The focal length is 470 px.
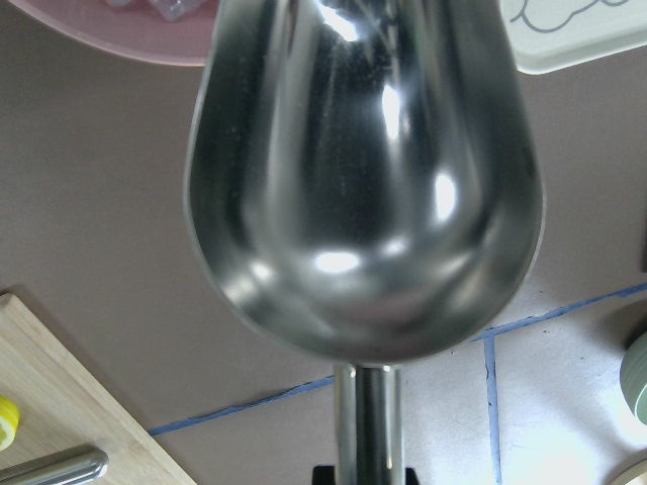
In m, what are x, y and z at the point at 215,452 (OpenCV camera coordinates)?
(-0.111, 0.215, 0.476)

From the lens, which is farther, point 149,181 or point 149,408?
point 149,408

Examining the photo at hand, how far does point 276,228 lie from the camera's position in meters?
0.144

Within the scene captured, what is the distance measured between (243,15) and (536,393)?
19.98 inches

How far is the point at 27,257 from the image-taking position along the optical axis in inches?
12.84

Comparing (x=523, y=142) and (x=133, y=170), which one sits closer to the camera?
(x=523, y=142)

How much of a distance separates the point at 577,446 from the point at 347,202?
608 mm

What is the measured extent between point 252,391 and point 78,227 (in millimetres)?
215

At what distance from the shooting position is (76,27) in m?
0.178

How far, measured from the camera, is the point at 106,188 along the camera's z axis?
30.9 cm

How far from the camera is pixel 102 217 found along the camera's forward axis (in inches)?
12.61

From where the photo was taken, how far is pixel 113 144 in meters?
0.295

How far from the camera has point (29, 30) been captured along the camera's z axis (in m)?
0.255

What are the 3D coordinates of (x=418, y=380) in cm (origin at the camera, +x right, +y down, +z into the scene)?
(9.3, 14.0, 46.8)

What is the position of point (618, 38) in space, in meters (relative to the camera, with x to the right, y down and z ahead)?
(0.194, -0.134, 0.307)

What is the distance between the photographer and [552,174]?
1.188 feet

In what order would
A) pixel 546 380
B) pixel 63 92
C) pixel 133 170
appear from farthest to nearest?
pixel 546 380, pixel 133 170, pixel 63 92

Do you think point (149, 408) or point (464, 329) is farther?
point (149, 408)

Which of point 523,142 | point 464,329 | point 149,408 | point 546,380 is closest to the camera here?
point 464,329

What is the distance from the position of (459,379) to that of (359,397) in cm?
40.1

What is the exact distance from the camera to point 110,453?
0.424m

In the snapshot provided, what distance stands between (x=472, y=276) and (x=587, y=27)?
24.9 cm

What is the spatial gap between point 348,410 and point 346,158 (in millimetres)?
75
